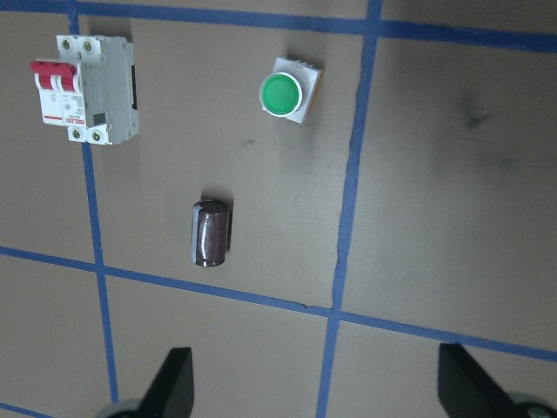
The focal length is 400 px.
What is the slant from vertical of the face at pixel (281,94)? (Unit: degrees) 89 deg.
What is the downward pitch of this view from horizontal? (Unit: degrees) 66 deg.
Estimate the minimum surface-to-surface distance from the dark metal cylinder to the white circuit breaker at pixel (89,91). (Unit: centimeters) 7 cm.
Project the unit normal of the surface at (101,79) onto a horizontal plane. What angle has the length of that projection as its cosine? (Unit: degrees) 0 deg.
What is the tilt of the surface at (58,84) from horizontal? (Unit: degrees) 13 deg.
